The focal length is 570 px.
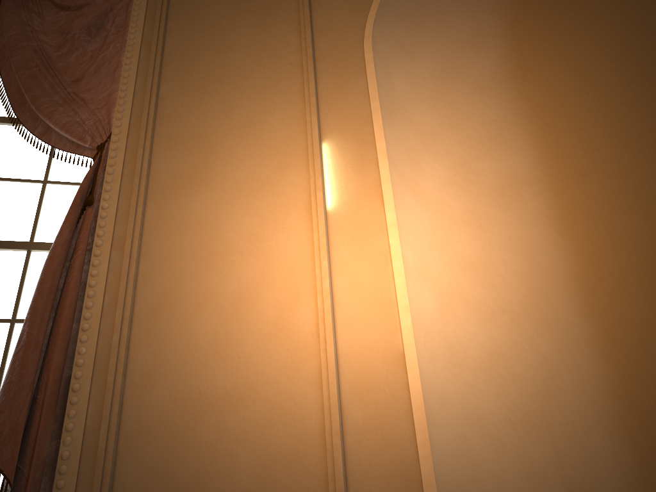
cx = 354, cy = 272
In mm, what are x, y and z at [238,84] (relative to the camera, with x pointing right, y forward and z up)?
(-437, 2146, 708)

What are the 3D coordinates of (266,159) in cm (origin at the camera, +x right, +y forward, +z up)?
(-30, 192, 38)

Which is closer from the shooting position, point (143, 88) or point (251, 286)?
point (251, 286)

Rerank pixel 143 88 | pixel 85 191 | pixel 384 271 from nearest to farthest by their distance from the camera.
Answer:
pixel 384 271 < pixel 85 191 < pixel 143 88

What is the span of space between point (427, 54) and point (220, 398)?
4.84 feet

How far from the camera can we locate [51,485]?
1650 millimetres

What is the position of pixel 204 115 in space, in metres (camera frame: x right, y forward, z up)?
(-0.56, 2.12, 0.58)

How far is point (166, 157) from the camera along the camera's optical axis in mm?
2065

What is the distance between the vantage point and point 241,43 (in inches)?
88.8

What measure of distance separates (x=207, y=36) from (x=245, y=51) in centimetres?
24

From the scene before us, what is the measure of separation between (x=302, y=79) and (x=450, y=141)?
57cm

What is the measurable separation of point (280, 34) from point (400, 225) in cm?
107

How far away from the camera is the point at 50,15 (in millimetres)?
2617

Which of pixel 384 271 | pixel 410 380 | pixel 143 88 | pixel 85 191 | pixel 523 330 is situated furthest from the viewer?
pixel 143 88

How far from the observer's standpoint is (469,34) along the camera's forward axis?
7.26 ft

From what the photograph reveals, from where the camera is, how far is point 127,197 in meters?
2.01

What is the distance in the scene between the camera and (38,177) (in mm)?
2315

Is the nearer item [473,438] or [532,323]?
[473,438]

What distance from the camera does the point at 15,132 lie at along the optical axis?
94.3 inches

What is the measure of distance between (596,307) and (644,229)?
27 centimetres

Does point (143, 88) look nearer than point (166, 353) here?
No

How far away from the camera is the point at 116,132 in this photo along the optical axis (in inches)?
85.1

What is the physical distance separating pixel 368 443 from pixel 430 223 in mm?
714
